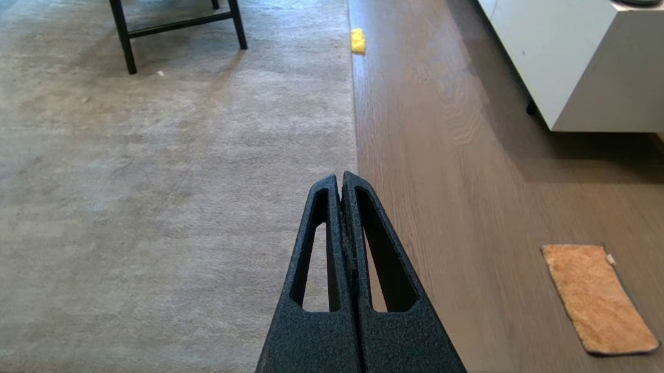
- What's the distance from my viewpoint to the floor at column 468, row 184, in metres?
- Around 1.064 m
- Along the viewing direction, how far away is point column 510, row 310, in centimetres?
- Around 82.7 cm
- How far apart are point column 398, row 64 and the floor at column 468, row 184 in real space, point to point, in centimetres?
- Around 57.9 cm
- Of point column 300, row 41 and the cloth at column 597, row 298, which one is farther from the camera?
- Point column 300, row 41
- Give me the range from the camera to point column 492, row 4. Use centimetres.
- Around 146.0 cm
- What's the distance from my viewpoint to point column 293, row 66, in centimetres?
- Around 141.5 cm
